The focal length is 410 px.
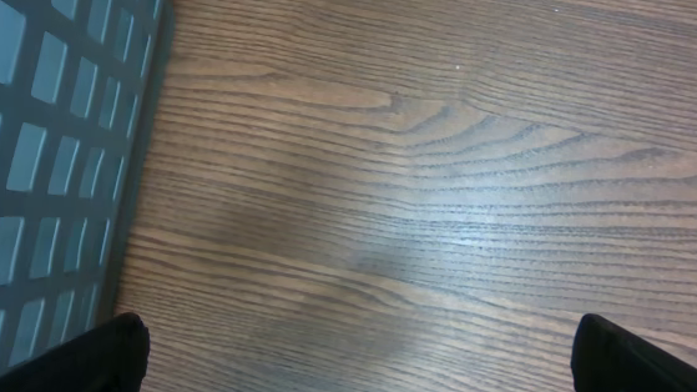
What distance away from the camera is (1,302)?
6.10 inches

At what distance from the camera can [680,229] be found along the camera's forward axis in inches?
10.46

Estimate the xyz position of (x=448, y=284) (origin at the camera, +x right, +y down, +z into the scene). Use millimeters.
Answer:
(66, 58, 267)

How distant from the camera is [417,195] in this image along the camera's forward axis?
27.3cm

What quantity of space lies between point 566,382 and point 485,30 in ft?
0.840

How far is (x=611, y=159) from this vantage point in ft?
0.890

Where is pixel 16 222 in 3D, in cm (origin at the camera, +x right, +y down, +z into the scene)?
(-12.8, 1.0, 15.6)

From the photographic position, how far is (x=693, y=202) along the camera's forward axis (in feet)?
0.876

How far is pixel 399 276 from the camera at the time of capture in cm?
26.8

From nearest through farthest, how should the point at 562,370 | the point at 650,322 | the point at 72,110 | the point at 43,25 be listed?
1. the point at 562,370
2. the point at 43,25
3. the point at 72,110
4. the point at 650,322

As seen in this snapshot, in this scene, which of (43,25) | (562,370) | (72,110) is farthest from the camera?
(72,110)

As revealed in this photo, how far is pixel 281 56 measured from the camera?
0.934ft

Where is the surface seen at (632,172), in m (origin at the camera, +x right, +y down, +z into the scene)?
(0.194, -0.016, 0.270)

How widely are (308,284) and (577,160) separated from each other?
20.0cm

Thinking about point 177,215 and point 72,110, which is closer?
point 72,110

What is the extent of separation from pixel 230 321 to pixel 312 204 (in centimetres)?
9.4

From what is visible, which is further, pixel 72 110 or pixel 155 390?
pixel 155 390

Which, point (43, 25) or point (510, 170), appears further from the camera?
point (510, 170)

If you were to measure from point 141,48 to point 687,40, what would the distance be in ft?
1.193

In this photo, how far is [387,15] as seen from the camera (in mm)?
286

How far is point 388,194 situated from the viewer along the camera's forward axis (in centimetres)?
27.3

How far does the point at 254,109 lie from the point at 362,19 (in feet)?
0.325

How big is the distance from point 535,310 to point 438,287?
6.6 cm
